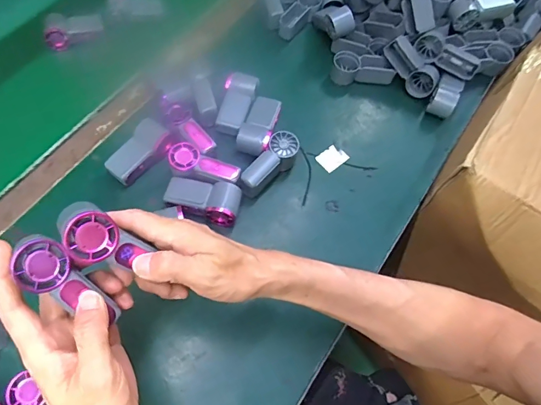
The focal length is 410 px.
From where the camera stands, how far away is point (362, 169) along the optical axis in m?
0.57

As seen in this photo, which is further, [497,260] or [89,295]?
[497,260]

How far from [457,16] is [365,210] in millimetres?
357

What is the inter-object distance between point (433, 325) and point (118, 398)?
0.908 feet

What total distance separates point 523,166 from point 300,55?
34.5cm

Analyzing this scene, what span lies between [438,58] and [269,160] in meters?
0.32

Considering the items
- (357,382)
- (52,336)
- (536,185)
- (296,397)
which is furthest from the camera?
(357,382)

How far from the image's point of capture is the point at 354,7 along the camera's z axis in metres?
0.64

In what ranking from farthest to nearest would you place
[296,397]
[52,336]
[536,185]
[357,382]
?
1. [357,382]
2. [536,185]
3. [296,397]
4. [52,336]

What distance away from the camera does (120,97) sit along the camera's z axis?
1.955ft

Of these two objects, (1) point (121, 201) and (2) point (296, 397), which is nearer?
(2) point (296, 397)

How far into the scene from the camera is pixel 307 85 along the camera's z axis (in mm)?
630

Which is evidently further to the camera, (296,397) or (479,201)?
(479,201)

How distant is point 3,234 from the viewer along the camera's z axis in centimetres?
46.8

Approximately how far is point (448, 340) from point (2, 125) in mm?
651

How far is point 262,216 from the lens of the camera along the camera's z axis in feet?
1.76

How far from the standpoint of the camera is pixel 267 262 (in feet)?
1.17

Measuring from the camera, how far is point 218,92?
564 millimetres

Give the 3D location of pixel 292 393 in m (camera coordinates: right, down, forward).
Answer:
(0.023, 0.207, 0.446)

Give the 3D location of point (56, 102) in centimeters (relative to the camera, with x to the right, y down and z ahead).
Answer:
(-33.4, -15.7, 61.1)

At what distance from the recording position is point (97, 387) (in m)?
0.27

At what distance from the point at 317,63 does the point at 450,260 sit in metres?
0.35

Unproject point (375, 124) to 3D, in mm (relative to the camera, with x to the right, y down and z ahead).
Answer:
(153, -115, 613)
